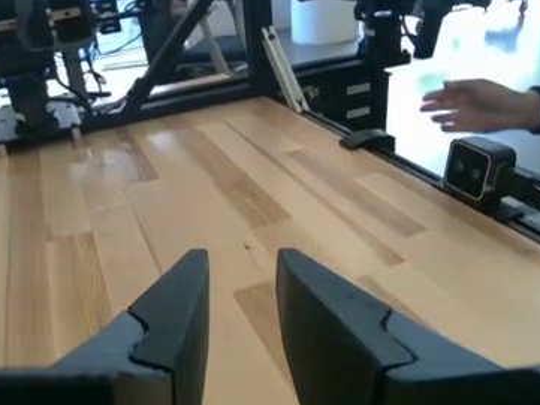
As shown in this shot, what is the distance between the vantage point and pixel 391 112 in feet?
3.167

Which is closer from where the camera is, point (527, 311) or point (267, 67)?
point (527, 311)

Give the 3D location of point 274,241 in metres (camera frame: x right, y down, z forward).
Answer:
(0.002, 0.033, 0.419)

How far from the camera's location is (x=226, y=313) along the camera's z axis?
1.126 ft

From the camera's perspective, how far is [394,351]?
2.57 inches

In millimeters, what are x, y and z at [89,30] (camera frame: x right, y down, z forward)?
(-217, -207, 552)

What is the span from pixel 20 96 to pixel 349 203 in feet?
1.570

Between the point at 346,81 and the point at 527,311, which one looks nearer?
the point at 527,311

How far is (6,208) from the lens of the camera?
0.496 meters

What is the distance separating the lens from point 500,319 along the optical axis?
33.1 centimetres

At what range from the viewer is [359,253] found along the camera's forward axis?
15.71 inches

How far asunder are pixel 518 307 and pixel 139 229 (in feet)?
0.999

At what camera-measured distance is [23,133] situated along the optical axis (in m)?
0.643

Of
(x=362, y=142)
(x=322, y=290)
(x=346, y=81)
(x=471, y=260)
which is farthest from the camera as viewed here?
(x=346, y=81)

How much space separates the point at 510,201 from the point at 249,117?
36.3 centimetres

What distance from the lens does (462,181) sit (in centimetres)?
45.2

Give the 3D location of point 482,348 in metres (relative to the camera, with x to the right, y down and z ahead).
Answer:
(0.124, 0.087, 0.309)

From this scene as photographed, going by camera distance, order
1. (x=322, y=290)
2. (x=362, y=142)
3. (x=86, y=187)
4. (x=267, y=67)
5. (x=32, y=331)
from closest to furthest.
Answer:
(x=322, y=290) < (x=32, y=331) < (x=86, y=187) < (x=362, y=142) < (x=267, y=67)

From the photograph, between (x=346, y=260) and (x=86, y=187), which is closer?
(x=346, y=260)

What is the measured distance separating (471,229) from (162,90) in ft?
1.752

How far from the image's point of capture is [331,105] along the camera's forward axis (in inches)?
33.15

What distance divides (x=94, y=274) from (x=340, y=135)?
356 mm

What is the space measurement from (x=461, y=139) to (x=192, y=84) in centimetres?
49.2
